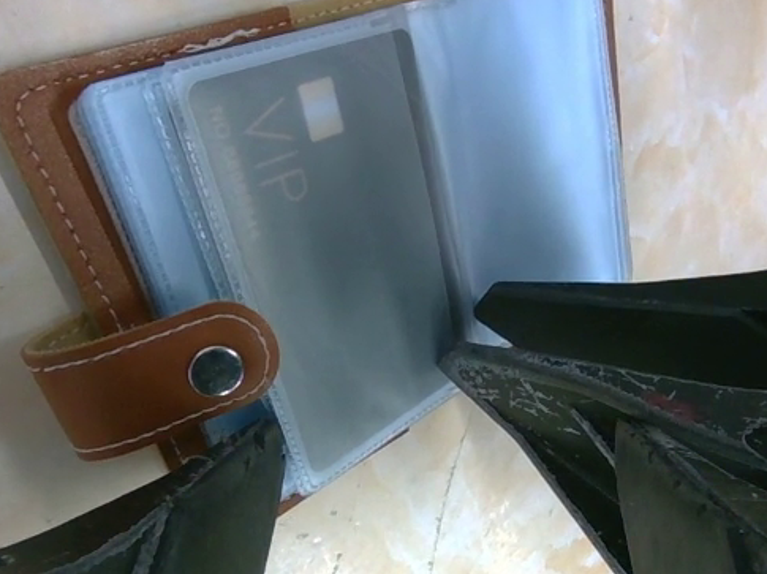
Q: For moving the dark grey VIP card to the card holder located at (x=143, y=287), state the direction in the image: up or down.
A: down
Q: Give the horizontal direction the card holder located at (x=143, y=287) has to move in to be centred in the image.
A: right
Q: left or right: which way does the dark grey VIP card go to reach the card holder located at (x=143, y=287)?
A: left
